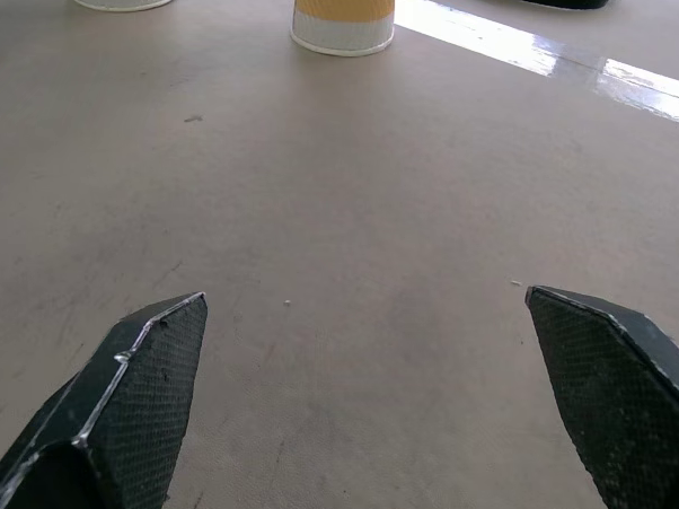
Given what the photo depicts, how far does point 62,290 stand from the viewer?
0.472ft

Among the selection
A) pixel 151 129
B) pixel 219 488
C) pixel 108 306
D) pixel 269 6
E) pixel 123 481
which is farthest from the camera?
pixel 269 6

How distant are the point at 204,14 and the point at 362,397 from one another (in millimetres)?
279

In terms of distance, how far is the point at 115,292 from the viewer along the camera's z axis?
0.14 meters

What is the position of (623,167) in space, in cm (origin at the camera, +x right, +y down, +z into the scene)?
(12.6, -3.9, 19.9)

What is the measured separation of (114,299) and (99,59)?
6.79 inches

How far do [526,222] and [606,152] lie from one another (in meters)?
0.07

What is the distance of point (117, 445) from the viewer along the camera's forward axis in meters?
0.06

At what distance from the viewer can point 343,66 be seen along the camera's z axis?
0.25m

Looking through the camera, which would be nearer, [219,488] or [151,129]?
[219,488]

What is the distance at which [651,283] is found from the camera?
156 mm

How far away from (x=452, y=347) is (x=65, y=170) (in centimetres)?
16.9

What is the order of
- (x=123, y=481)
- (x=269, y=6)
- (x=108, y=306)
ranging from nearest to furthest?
(x=123, y=481) < (x=108, y=306) < (x=269, y=6)

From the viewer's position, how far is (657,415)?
0.208ft

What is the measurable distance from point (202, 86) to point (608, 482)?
233 mm

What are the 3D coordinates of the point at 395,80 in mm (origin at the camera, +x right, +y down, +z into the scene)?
(30, -95, 244)

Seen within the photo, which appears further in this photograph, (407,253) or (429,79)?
(429,79)

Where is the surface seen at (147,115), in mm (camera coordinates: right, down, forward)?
(-93, -67, 211)

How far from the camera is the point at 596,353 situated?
7.7 cm

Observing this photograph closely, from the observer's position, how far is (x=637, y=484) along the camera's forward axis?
0.219 ft

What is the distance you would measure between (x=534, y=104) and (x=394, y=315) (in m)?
0.16

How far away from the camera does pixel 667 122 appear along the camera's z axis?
9.05 inches

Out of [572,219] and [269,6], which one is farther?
[269,6]
